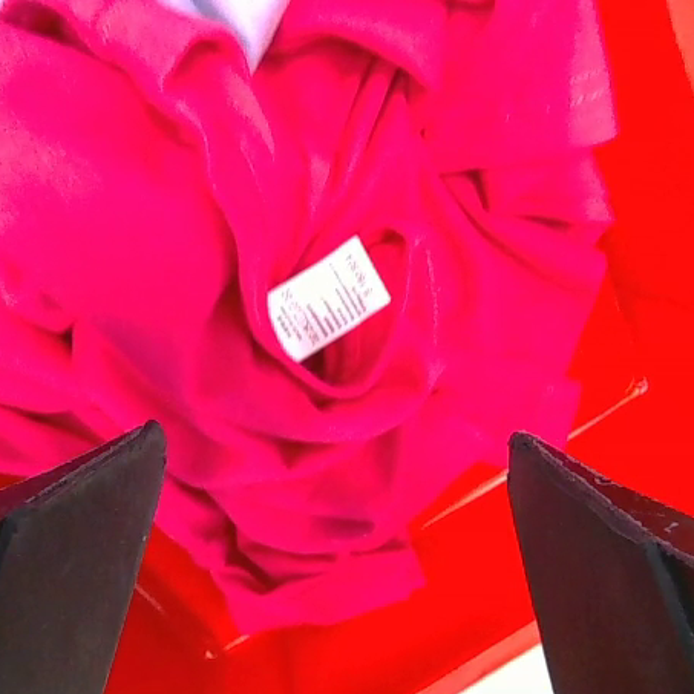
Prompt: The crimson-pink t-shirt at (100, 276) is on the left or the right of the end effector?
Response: left

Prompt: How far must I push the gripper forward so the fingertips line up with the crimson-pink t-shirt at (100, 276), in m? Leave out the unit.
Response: 0.026

